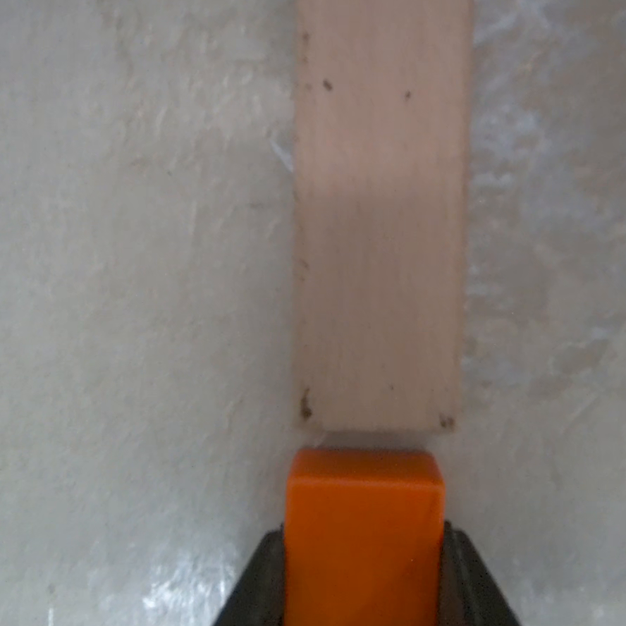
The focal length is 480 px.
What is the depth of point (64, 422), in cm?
9.7
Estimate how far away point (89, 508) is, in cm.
9.9
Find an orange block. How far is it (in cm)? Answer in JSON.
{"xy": [364, 499], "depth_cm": 8.3}
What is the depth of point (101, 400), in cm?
9.7
